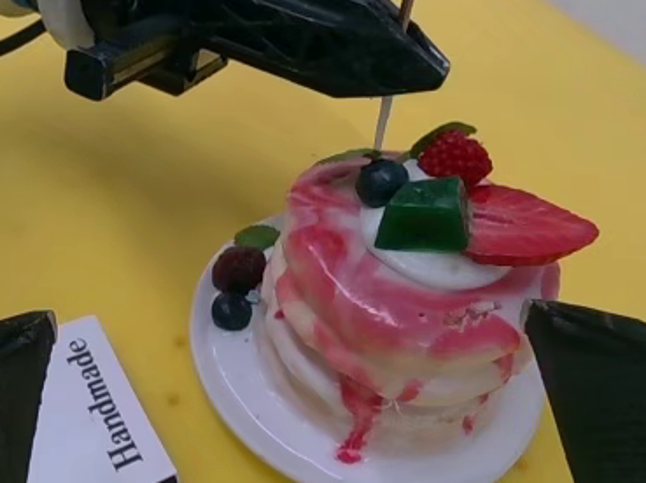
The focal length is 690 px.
> How wide do my fingers need to spread to hold the strawberry at (517, 226) in cm?
3.2
> I want to know how far the strawberry at (517, 226) is from the camera. (Unit: cm)
17.8
